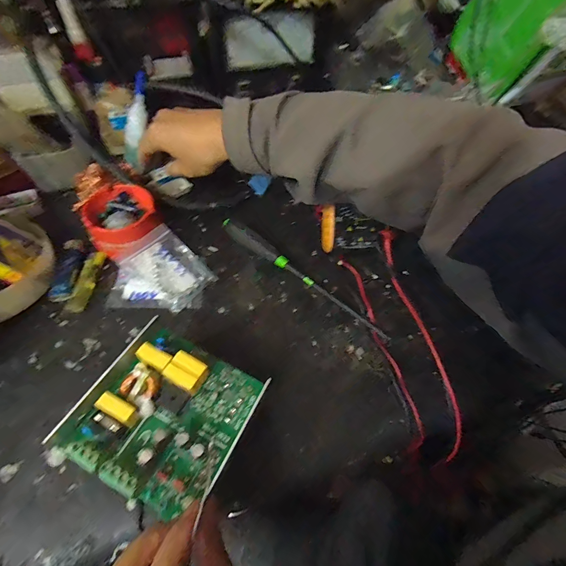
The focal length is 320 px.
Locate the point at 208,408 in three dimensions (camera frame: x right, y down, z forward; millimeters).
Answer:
(-58, 97, 246)

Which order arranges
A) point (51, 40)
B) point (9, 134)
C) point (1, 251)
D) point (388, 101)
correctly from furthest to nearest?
point (51, 40), point (9, 134), point (1, 251), point (388, 101)

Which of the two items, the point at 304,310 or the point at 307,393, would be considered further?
the point at 304,310

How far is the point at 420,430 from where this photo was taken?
1.000 feet

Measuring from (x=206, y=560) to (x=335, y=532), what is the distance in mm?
268

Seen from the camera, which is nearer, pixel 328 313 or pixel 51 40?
pixel 328 313

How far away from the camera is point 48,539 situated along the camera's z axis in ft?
0.809

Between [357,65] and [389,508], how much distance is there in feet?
2.061

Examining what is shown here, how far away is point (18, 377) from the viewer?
0.307 metres

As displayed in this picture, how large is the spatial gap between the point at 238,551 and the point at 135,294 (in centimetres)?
30.6

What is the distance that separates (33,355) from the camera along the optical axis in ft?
1.049

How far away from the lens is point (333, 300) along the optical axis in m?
0.368

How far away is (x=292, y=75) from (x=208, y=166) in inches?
10.59

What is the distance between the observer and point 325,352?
343 millimetres

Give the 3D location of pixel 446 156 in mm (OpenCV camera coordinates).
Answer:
(107, -83, 208)

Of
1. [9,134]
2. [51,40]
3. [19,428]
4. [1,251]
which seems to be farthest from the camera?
[51,40]

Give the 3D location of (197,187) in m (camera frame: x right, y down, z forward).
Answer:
(-0.123, -0.136, 0.453)

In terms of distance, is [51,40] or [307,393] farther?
[51,40]

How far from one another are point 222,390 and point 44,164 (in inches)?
15.13

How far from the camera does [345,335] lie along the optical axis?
35.1 centimetres

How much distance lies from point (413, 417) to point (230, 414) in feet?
0.594

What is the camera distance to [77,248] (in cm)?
38.5

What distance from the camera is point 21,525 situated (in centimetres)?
25.0
